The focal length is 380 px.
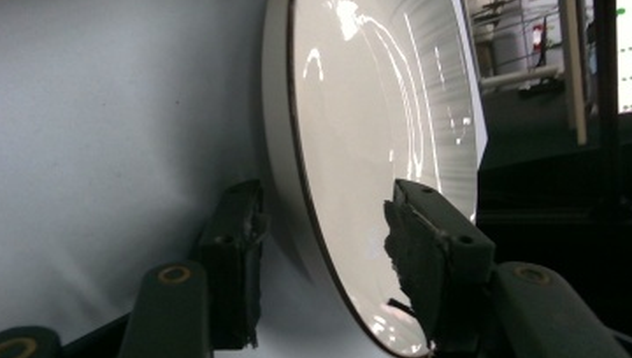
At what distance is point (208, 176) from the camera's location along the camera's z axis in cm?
10.3

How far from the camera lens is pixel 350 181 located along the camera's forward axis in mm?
162

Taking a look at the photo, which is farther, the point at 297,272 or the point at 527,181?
the point at 527,181

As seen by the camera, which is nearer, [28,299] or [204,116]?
[28,299]

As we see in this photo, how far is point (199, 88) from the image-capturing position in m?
0.10

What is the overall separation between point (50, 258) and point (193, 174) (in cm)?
3.9

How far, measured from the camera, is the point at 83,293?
0.243ft

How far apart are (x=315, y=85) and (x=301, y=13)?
0.083ft

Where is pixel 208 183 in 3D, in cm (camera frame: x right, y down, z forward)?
(-3.0, 0.1, 10.3)

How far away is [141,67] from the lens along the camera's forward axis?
0.289 ft

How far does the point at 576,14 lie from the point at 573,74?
188 millimetres

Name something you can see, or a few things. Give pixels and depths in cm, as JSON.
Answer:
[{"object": "plate", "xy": [362, 146], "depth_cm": 17.3}]

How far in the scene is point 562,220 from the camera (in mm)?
1323

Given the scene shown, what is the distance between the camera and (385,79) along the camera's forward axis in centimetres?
19.6

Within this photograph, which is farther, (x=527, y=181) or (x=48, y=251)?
(x=527, y=181)

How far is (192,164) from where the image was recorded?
3.89 inches

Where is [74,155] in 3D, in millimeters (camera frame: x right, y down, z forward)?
(-49, -5, 74)

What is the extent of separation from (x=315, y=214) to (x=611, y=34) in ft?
4.38
